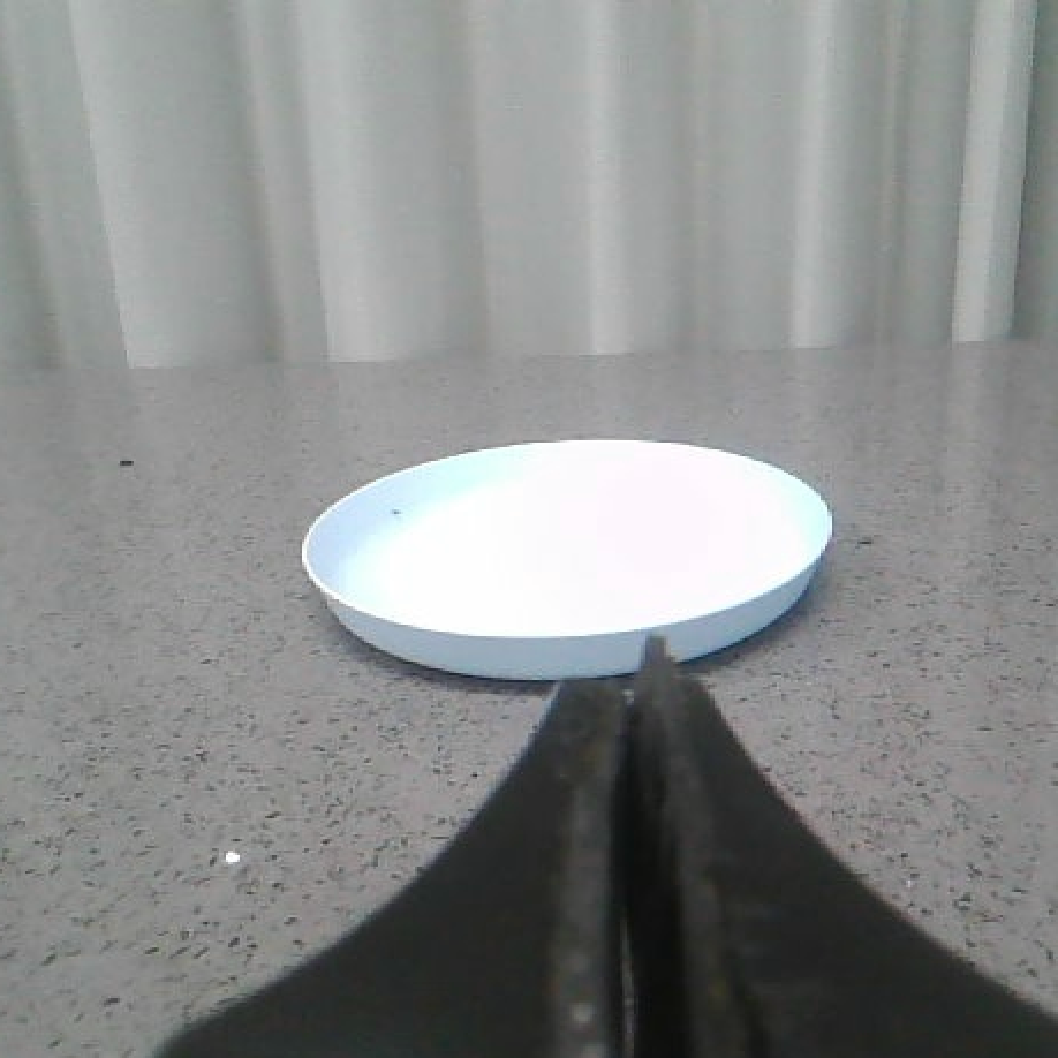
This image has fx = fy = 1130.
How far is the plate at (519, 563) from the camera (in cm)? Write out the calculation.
Real span: about 17.3 cm
Edges: (313, 576), (826, 542)
Span in the image = sqrt((826 - 313)^2 + (576 - 542)^2) = 514 px
Distance = focal length * real span / span in the image = 1130 * 17.3 / 514 = 38.0 cm
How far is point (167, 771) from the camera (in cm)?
29.6
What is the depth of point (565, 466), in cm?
48.4
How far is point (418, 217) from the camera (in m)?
0.715
